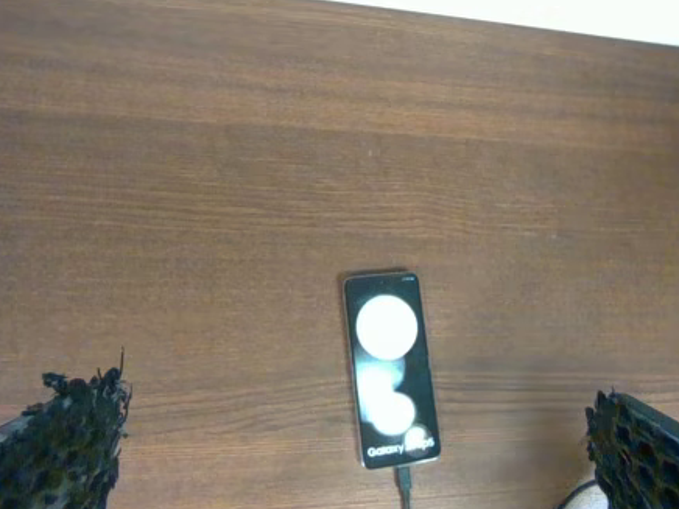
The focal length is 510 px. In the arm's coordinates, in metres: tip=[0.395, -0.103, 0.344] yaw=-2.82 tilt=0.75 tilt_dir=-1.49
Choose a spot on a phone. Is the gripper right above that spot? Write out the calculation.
Phone: at (385, 316)
Going straight down, the gripper lands at: (272, 386)
Offset right in the image ≈ 0.097 m
Offset up in the image ≈ 0.061 m
Image right, in the arm's axes = (cos(yaw), sin(yaw)) = (cos(-2.82), sin(-2.82)) = (-0.949, -0.316)
Image up, in the arm's axes = (-sin(yaw), cos(yaw)) = (0.316, -0.949)
Move = offset right · image right + offset up · image up = 0.097 · (-0.949, -0.316) + 0.061 · (0.316, -0.949) = (-0.073, -0.089) m
Goal = tip + move = (0.395, -0.103) + (-0.073, -0.089) = (0.322, -0.192) m
Distance to move = √((-0.073)² + (-0.089)²) = 0.115 m
Lined up (within 0.02 m)? 0.115 ≥ 0.02, so no
